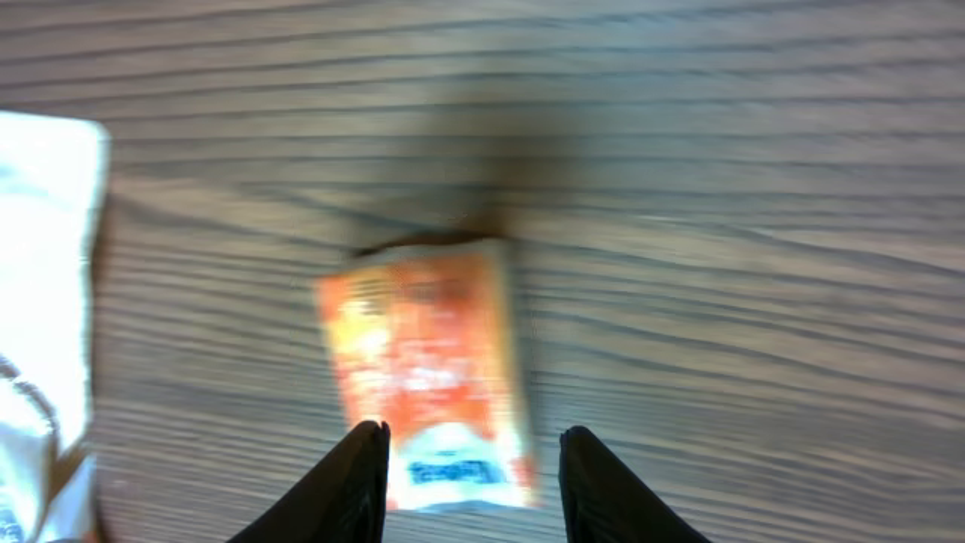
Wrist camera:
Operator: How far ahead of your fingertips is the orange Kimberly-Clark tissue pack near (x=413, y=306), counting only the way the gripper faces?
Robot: 3.8 centimetres forward.
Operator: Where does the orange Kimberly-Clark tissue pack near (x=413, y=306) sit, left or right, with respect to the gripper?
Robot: I'm going with left.
